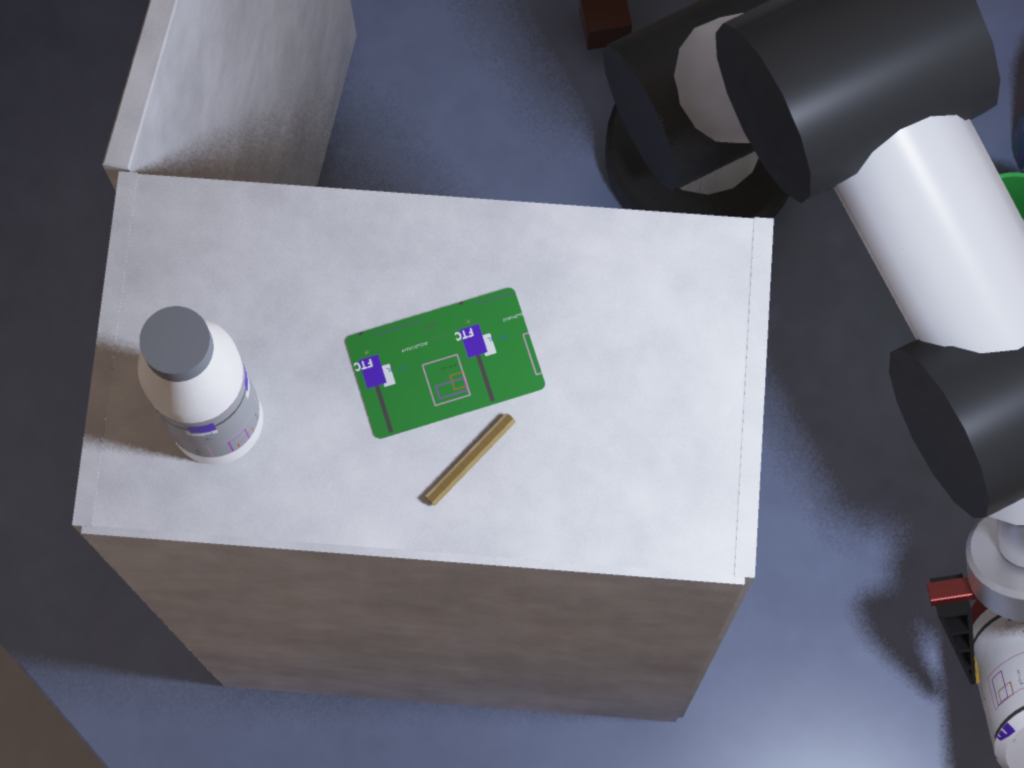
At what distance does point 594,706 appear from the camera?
1.56 meters

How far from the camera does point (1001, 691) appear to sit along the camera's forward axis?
4.788 ft

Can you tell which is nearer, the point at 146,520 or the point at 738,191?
the point at 146,520

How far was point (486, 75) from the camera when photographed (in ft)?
5.67

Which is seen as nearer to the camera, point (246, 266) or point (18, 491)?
point (246, 266)

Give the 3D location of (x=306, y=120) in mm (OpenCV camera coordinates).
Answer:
(-142, -183, 1604)

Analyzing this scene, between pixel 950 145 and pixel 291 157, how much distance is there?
1.652 ft

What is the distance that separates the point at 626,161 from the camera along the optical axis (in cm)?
167.4

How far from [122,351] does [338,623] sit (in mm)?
251

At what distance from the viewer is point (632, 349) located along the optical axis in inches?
44.07

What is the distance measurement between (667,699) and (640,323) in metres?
0.44

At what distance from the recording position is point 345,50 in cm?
170.1

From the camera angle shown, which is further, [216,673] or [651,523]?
[216,673]

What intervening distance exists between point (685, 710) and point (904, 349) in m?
0.37

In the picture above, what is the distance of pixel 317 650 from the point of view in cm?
140.8

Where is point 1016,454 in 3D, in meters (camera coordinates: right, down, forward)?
(0.278, 0.039, 1.273)

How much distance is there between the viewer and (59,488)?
1649mm
